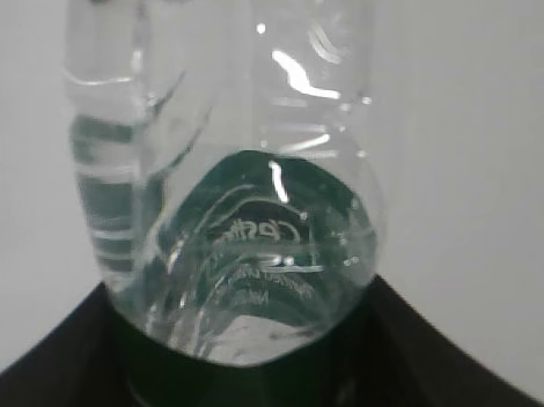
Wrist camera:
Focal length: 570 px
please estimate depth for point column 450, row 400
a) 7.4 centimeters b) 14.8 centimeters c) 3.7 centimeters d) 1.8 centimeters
a) 7.4 centimeters
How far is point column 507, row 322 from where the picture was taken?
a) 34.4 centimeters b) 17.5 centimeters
a) 34.4 centimeters
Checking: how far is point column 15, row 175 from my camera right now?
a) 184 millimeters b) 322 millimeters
b) 322 millimeters
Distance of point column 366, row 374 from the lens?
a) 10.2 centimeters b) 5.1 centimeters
a) 10.2 centimeters
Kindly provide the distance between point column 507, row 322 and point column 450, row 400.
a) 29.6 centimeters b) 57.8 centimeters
a) 29.6 centimeters
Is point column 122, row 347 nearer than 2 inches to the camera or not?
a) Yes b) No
b) No
